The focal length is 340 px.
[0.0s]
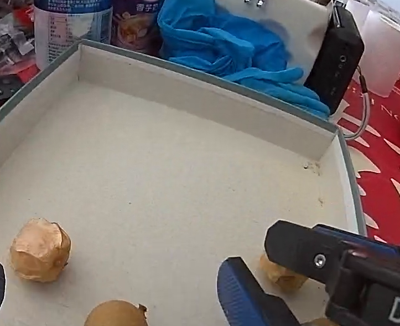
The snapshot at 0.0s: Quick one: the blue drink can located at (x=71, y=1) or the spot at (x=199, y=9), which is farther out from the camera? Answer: The spot at (x=199, y=9), it's more distant.
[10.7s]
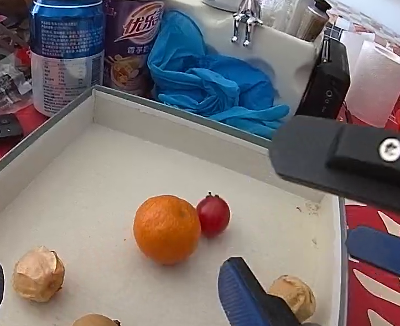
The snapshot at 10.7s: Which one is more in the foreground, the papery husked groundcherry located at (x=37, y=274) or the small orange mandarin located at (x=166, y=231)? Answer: The papery husked groundcherry, by the look of it.
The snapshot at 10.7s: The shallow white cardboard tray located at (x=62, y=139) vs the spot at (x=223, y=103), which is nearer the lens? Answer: The shallow white cardboard tray located at (x=62, y=139), by the look of it.
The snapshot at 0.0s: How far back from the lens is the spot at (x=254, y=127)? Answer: Depth: 0.252 m.
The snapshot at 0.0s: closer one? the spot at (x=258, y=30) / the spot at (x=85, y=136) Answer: The spot at (x=85, y=136) is the nearer one.
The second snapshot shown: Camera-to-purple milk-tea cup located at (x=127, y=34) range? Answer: Estimated at 0.279 m.
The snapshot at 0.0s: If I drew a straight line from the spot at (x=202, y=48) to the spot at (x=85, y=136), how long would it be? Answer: Straight line: 0.131 m.
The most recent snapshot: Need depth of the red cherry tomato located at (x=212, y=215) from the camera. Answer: 0.199 m.
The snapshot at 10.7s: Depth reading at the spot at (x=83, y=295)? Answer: I'd say 0.156 m.
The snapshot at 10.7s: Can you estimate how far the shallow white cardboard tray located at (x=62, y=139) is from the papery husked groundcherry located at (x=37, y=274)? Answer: Around 0.125 m.
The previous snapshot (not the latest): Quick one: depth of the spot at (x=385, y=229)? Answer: That's 0.228 m.
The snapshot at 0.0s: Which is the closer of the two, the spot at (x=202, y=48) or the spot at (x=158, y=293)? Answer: I'd say the spot at (x=158, y=293).
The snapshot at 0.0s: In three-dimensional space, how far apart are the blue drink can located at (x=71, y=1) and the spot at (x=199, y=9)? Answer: Roughly 0.122 m in a straight line.
